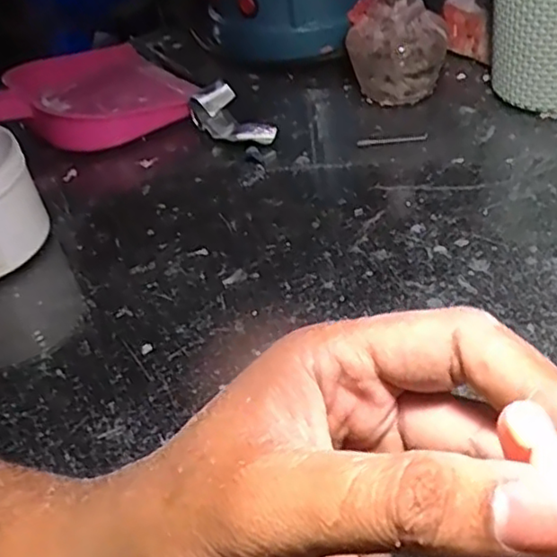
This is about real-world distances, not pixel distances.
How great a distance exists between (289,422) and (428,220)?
24.8 cm

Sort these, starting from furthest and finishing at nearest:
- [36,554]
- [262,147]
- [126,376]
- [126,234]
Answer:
[262,147], [126,234], [126,376], [36,554]

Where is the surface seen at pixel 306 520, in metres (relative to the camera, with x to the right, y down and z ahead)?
(0.006, 0.050, 0.136)

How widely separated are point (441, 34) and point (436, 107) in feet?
0.171

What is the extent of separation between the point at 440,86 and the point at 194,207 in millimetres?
222

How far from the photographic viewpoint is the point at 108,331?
0.357 m

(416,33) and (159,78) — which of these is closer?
(416,33)

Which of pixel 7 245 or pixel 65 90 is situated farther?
pixel 65 90

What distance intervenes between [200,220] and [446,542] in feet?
1.039

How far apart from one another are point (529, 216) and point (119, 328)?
240 mm

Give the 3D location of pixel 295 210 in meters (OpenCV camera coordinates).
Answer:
(0.011, -0.042, 0.410)

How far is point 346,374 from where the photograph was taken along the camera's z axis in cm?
17.0

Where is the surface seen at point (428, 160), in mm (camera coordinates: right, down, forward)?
(100, -79, 438)

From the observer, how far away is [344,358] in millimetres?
170

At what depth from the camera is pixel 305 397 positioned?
0.168 m

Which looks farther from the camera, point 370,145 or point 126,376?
point 370,145

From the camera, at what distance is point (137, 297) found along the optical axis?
1.221ft

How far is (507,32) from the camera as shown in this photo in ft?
1.448

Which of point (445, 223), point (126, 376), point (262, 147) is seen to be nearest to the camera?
point (126, 376)

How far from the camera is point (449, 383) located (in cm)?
16.7

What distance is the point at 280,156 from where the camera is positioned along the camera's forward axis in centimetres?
46.6

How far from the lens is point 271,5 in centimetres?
55.2

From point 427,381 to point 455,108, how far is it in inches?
14.45
